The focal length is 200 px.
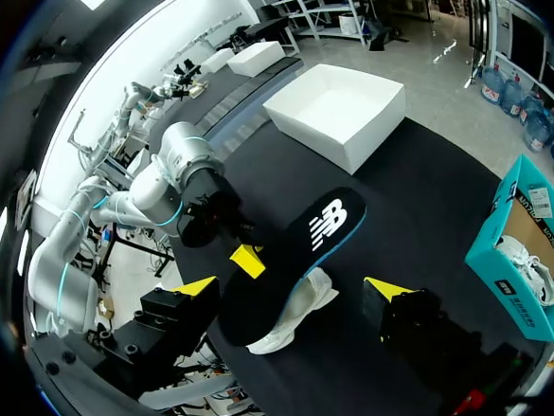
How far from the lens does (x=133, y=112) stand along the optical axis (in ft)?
9.618

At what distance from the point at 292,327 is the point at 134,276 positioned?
9.650ft

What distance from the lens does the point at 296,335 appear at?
16.68 inches

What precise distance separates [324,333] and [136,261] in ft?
9.777

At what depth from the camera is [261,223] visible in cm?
60.8

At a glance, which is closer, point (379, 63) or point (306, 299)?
point (306, 299)

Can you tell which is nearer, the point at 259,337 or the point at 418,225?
the point at 259,337

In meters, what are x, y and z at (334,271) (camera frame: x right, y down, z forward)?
(0.139, 0.155, 0.453)

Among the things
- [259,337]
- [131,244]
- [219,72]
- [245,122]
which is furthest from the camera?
[219,72]

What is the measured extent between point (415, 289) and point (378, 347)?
159mm

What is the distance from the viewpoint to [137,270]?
88.61 inches

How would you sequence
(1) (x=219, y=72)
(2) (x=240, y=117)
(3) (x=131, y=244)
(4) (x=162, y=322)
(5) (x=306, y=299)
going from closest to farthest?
(4) (x=162, y=322), (5) (x=306, y=299), (2) (x=240, y=117), (3) (x=131, y=244), (1) (x=219, y=72)

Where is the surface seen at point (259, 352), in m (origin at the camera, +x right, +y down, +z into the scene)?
(-0.049, 0.355, 0.394)

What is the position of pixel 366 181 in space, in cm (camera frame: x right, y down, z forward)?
(24.4, -7.4, 50.7)

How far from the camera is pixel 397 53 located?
176.1 centimetres

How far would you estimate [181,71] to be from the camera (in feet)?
8.693

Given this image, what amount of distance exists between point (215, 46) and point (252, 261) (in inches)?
168.76

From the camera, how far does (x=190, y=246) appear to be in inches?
11.73

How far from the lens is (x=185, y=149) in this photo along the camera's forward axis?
0.319m

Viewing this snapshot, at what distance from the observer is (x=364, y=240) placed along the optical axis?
1.476 ft

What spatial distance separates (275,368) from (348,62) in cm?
310.6

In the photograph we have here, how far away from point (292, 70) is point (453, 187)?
1.139m

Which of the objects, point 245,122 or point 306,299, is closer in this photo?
point 306,299
